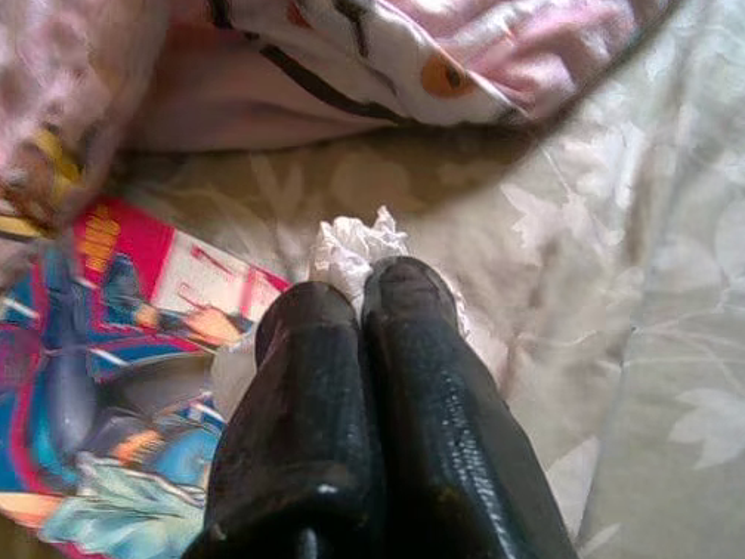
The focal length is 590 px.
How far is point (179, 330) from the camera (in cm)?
27.7
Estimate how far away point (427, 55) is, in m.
0.281
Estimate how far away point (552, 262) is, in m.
0.297
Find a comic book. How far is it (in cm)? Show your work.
Location: (68, 411)
Edges: (20, 522), (206, 244)
Size in the image = sqrt((206 - 20)^2 + (522 - 244)^2) = 334 px
True size ≈ 14.6 cm
Distance from the camera = focal length * true size / size in the image = 590 * 14.6 / 334 = 25.8 cm
